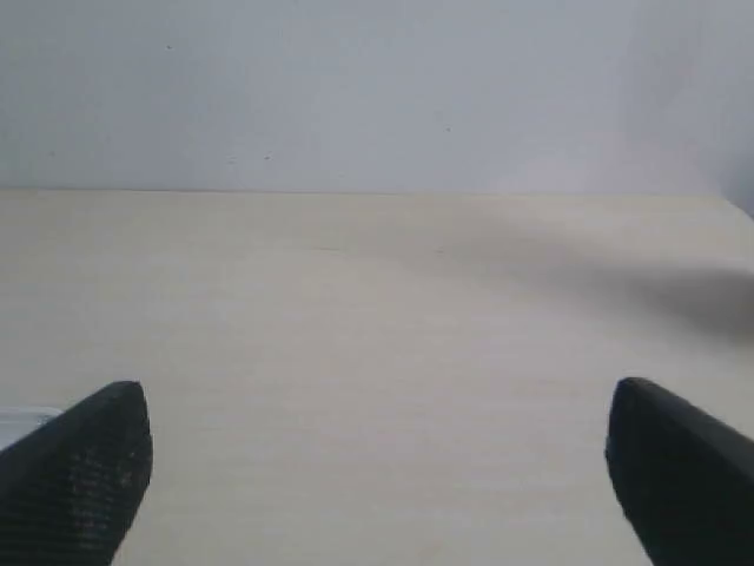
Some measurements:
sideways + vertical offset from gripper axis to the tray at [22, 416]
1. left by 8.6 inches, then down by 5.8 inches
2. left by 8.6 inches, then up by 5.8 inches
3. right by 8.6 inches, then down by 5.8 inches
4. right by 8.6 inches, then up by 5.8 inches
1.
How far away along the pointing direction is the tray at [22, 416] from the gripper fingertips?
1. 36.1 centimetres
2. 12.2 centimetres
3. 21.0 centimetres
3.
